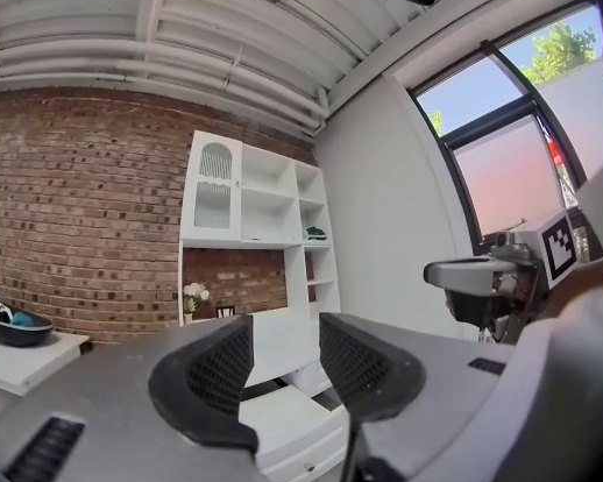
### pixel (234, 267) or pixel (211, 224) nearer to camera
pixel (211, 224)

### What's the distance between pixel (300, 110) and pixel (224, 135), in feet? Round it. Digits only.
3

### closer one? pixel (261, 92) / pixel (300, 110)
pixel (261, 92)

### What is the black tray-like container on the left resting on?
It is resting on a white surface in front of the brick wall.

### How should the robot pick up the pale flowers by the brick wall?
Gently, without crushing the petals

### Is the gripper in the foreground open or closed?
The gripper is open, with a gap between its two dark fingers.

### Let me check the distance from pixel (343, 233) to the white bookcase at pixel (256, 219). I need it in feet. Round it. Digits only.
3

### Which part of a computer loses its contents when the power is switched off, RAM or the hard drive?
RAM

